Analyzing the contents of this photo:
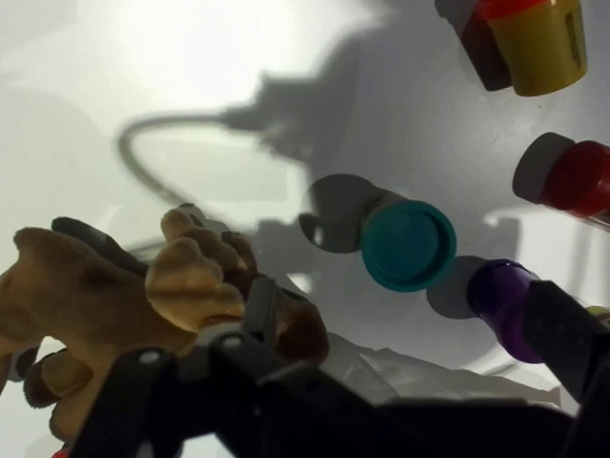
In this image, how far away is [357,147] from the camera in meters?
0.28

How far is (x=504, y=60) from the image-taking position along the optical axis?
0.27m

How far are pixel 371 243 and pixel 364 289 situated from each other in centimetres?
6.9

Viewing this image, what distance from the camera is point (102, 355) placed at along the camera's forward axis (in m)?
0.26

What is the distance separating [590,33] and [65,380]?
1.234 ft

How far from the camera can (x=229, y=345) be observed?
11.3 cm

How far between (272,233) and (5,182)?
161 mm

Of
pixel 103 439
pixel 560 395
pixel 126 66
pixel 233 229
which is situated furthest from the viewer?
pixel 560 395

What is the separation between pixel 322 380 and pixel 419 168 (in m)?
0.22

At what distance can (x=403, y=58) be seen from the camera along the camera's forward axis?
0.27 metres

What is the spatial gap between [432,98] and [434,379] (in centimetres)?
20.2

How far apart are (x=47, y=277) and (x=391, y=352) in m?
0.23

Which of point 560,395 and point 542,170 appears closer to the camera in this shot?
point 542,170

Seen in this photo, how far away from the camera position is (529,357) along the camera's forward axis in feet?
0.89

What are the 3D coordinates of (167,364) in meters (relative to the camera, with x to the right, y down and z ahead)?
(-0.031, 0.030, 0.105)

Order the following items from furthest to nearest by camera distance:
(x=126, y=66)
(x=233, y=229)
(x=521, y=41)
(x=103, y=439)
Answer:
(x=233, y=229)
(x=126, y=66)
(x=521, y=41)
(x=103, y=439)

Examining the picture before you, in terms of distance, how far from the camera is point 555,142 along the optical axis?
0.949ft

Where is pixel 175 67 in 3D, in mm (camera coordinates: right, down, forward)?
(-73, -91, 265)

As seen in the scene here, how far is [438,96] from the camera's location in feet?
0.91

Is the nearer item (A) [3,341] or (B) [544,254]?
(A) [3,341]

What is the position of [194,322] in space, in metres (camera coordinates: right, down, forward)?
(-0.057, 0.049, 0.243)

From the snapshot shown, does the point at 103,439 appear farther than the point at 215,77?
No

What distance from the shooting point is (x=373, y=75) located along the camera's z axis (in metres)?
0.27
